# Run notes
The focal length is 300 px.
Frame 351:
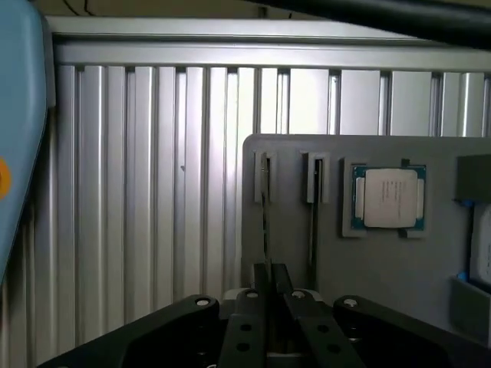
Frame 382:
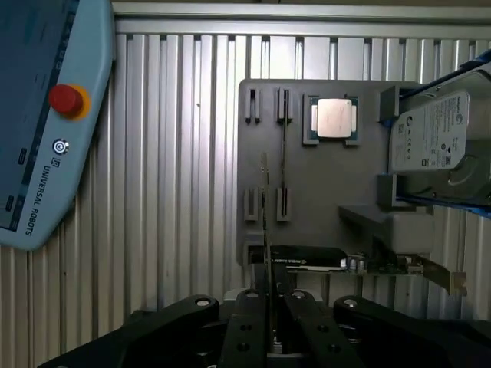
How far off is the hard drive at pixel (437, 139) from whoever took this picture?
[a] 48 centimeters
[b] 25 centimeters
b
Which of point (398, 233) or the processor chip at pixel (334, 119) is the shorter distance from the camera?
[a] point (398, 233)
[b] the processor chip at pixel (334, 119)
a
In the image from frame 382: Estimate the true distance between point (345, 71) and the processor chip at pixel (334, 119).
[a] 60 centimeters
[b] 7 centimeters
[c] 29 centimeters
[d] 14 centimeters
b
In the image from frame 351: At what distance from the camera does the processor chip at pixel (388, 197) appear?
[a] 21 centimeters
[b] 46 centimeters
a
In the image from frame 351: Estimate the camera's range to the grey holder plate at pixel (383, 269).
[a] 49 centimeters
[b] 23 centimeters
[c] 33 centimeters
b
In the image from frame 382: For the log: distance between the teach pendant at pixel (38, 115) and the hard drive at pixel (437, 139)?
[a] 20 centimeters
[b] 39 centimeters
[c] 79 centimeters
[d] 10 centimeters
b
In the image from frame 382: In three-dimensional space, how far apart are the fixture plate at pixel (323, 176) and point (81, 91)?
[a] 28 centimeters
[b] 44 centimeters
a
